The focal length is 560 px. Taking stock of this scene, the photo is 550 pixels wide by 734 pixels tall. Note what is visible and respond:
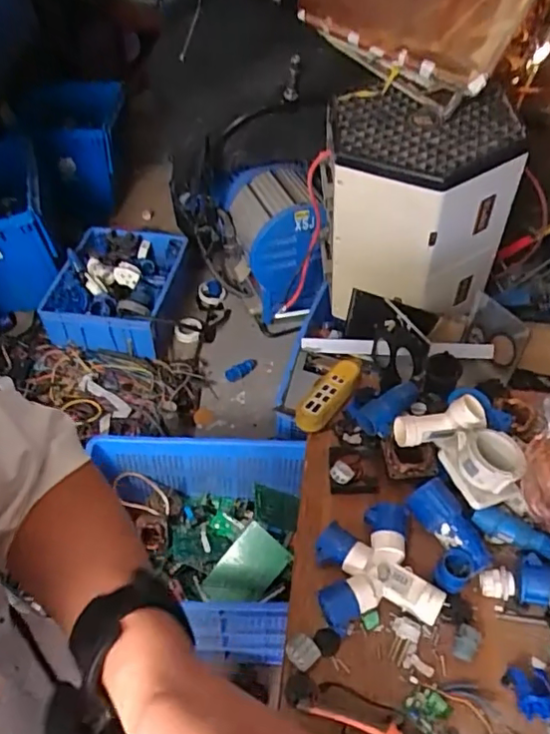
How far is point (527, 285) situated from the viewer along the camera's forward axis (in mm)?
1811

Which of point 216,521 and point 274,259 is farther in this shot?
point 274,259

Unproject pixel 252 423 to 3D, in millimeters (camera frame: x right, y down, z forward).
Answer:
(-77, 193, 1930)

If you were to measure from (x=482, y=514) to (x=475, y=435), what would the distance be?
0.393 ft

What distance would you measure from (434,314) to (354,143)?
20.54 inches

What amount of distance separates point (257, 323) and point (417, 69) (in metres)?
1.087

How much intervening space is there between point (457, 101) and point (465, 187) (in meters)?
0.221

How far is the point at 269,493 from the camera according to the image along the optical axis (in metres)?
1.640

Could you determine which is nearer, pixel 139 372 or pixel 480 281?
pixel 480 281

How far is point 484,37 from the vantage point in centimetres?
133.4

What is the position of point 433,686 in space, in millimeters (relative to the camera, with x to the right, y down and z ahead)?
(210, 421, 746)

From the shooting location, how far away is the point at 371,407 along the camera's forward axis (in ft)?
3.298

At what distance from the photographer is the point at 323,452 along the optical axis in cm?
99.5

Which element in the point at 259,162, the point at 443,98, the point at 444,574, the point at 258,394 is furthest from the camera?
the point at 258,394

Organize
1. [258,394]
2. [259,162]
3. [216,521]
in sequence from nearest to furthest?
[216,521] → [259,162] → [258,394]

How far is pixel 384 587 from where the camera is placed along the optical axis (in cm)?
81.2

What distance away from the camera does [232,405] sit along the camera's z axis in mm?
2004

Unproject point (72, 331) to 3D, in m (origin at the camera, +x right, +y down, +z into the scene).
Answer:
(-0.701, -0.122, 1.941)

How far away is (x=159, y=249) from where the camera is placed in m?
2.118

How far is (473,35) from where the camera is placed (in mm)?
1342

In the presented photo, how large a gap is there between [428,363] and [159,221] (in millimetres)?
1899

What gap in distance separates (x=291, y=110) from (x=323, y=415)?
1058 mm

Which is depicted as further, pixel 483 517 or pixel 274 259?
pixel 274 259
